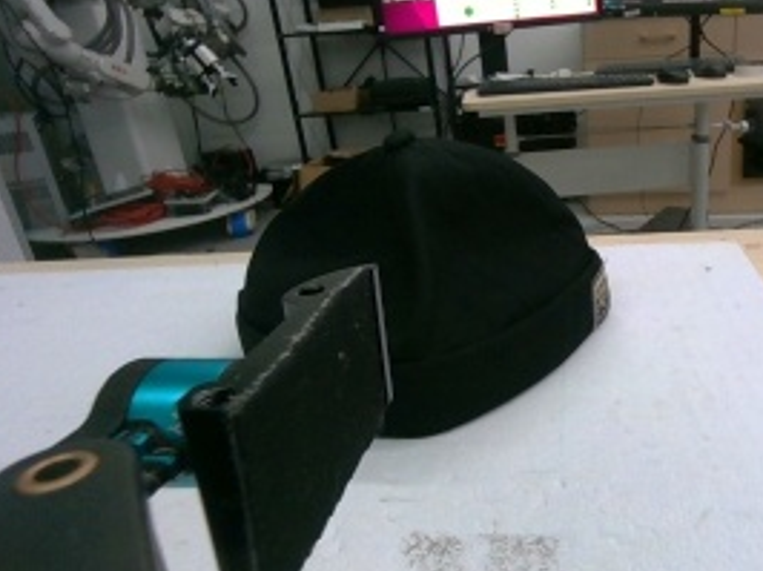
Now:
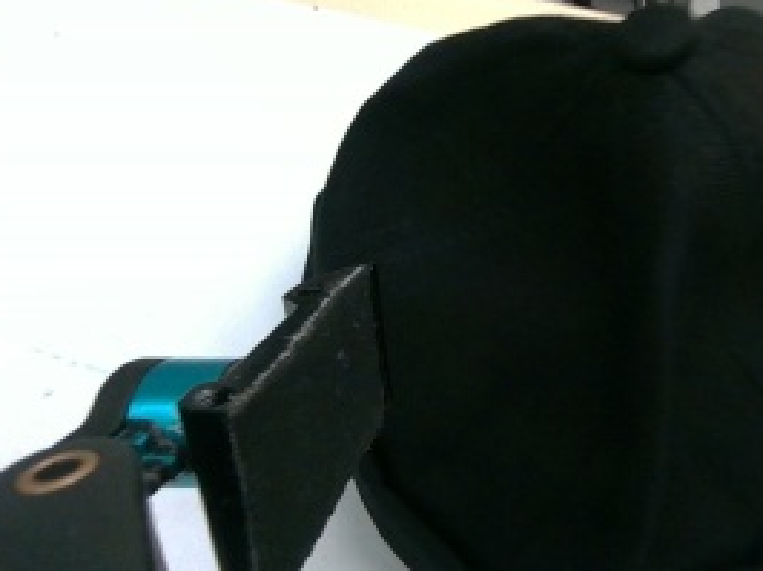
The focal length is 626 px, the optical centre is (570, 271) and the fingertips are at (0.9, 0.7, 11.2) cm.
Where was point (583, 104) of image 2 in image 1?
[375, 167]
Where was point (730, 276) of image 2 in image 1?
[456, 225]
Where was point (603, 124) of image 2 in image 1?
[384, 169]
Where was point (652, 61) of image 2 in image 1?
[398, 143]
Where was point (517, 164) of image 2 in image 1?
[352, 204]
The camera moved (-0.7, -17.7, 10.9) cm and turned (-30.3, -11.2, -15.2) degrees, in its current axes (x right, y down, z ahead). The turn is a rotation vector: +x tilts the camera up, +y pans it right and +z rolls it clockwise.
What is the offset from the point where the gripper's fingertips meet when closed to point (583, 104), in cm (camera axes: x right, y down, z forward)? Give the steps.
Same point in image 1: (375, 167)
Lens distortion: small
Without the rotation = (375, 167) rotated by (30.3, 11.2, 15.2) degrees = (561, -281)
Disparity in y = -281 - 104 = -385 px
Pixels from centre = -281 - 271 = -552 px
Depth = (focal length * move down - pixels from centre * move ahead) / disparity = (626 * (-17.7) - (-552) * 10.9) / (-385) = (-11080.2 - (-6016.8)) / (-385) = -5063.4 / (-385) = 13.2 cm
Right of the camera = (x - centre x) * depth / focal length = (583 - 570) * 13.2 / 626 = 0.3 cm
Down from the camera = (y - centre y) * depth / focal length = (104 - 271) * 13.2 / 626 = -3.5 cm
Offset = (right, down, depth) - fingertips = (0.3, -3.5, 13.2) - (0.9, 0.7, 11.2) = (-0.6, -4.2, 2.0) cm
Between the fingers? no
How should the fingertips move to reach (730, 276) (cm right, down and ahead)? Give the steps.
Same point in image 1: (456, 225)
Lens distortion: small
Without the rotation = (456, 225) rotated by (30.3, 11.2, 15.2) degrees = (640, -171)
Disparity in y = -171 - 276 = -447 px
Pixels from centre = -171 - 271 = -442 px
Depth = (focal length * move down - pixels from centre * move ahead) / disparity = (626 * (-17.7) - (-442) * 10.9) / (-447) = (-11080.2 - (-4817.8)) / (-447) = -6262.4 / (-447) = 14.0 cm
Right of the camera = (x - centre x) * depth / focal length = (730 - 570) * 14.0 / 626 = 3.6 cm
Down from the camera = (y - centre y) * depth / focal length = (276 - 271) * 14.0 / 626 = 0.1 cm
Offset = (right, down, depth) - fingertips = (3.6, 0.1, 14.0) - (0.9, 0.7, 11.2) = (2.7, -0.6, 2.8) cm
Between the fingers? no
